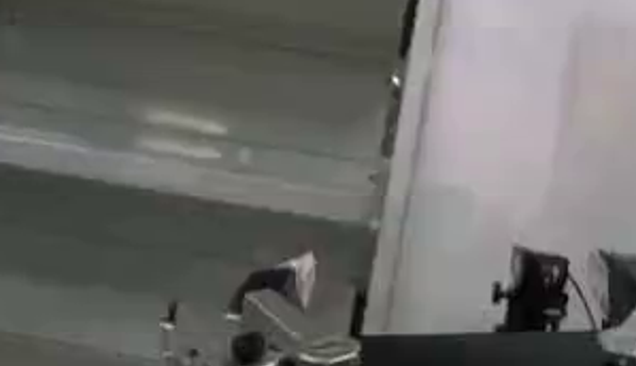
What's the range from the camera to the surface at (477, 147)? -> About 4.9 feet
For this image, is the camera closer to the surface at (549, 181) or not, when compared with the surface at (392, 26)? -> No
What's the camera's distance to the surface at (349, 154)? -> About 4.5 feet
